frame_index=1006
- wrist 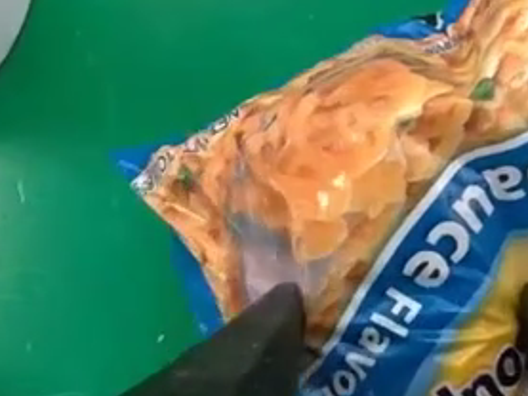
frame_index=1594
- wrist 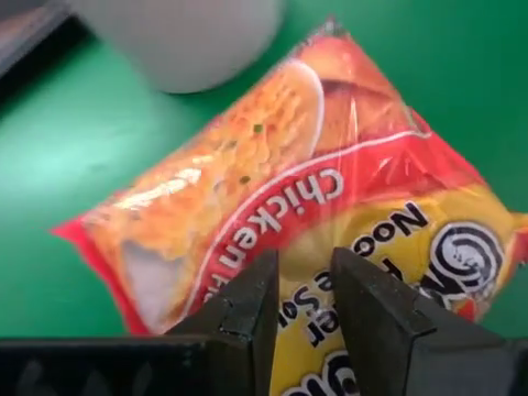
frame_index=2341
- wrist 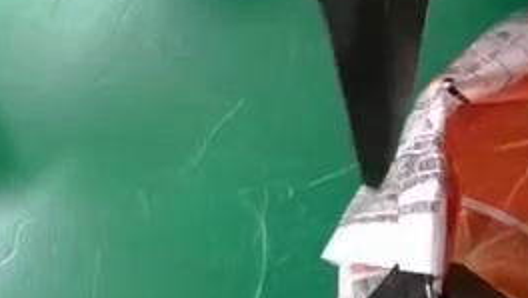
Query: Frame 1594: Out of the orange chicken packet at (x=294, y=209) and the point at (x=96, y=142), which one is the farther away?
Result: The farther one is the point at (x=96, y=142).
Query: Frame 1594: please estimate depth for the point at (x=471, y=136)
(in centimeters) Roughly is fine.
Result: 14 centimeters or so.
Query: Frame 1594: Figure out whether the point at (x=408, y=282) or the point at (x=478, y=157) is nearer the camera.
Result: The point at (x=408, y=282) is closer to the camera.
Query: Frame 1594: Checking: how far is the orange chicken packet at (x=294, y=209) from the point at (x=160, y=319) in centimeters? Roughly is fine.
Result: Just about 6 centimeters.
